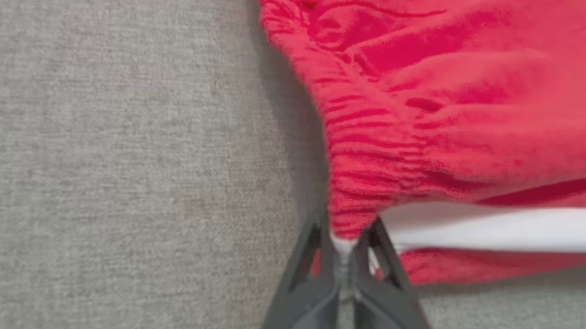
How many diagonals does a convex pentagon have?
A convex pentagon has five diagonals.
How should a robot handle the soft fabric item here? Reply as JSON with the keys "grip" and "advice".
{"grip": "gentle pinch on a gathered edge", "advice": "Lift slowly and avoid snagging or overstretching the fabric."}
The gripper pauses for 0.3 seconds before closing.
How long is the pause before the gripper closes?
0.3 seconds
How far away does the garment at (553, 71) sit from the point where this was shot, in mm? Format: JSON
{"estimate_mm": 159}
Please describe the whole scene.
A crumpled red fabric item with a white part lies on a grey woven-looking surface. The dark fingers of a gripper reach in from the bottom, right by a gathered edge of the fabric.
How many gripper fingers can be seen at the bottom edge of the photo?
Two fingers
